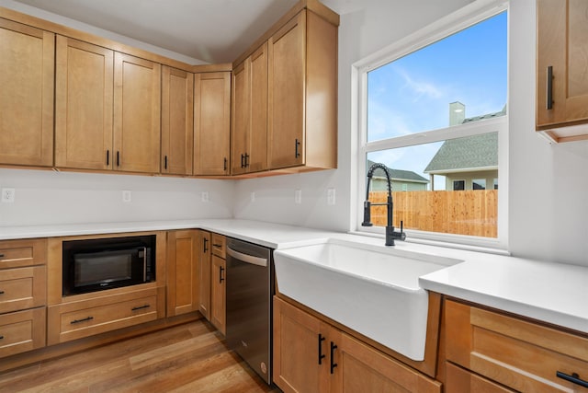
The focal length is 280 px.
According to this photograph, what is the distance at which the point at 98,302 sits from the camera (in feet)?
7.05

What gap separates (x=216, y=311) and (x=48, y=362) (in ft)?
3.87

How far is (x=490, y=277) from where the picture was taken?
93cm

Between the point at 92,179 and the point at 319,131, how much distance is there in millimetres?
2186

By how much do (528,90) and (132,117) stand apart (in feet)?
9.17

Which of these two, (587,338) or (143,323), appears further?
(143,323)

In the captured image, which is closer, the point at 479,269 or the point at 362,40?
the point at 479,269

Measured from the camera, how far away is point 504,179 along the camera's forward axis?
53.4 inches

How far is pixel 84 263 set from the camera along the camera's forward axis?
2.11 metres

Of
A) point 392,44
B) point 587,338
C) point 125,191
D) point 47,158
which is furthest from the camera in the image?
point 125,191

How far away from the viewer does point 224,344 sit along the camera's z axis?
2.22 metres

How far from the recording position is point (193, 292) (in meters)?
2.56

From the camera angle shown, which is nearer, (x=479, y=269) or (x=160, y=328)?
(x=479, y=269)

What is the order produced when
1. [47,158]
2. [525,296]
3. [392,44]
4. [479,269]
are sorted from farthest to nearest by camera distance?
[47,158] > [392,44] > [479,269] > [525,296]

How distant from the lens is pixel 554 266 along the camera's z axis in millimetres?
1080

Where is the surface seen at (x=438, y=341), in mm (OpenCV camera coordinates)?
(461, 462, 892)

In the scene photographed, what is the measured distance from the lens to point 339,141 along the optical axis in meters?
2.08

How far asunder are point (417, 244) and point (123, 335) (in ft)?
7.86

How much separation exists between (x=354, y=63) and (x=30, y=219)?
2.90 m

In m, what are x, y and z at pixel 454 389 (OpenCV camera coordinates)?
(0.48, 0.58, 0.84)

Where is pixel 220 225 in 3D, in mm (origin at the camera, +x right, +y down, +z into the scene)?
(-665, 264, 2516)

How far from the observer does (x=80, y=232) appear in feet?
6.77

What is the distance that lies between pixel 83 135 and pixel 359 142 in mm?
2235
